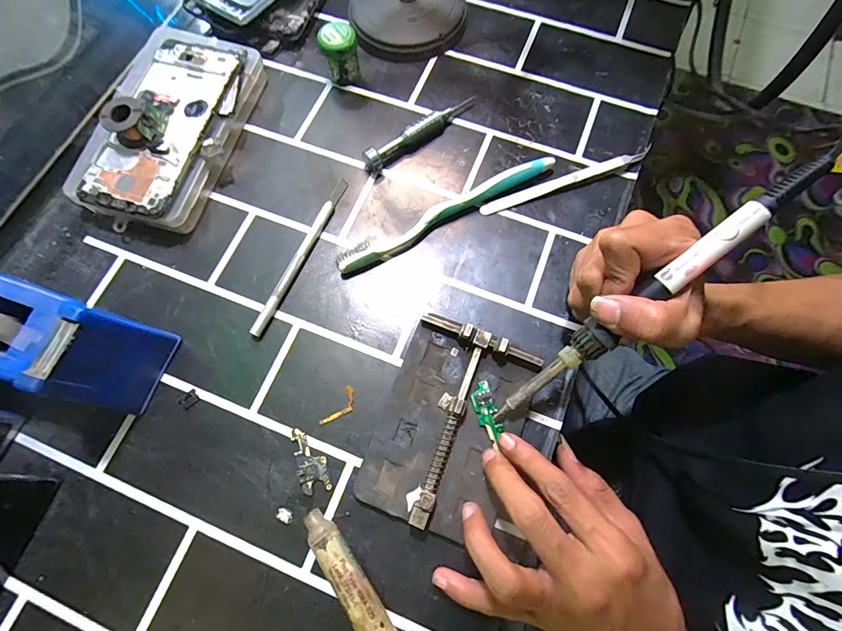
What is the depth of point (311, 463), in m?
0.259
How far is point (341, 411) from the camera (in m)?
0.269
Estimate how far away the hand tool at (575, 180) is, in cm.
32.2
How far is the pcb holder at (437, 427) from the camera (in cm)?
25.8
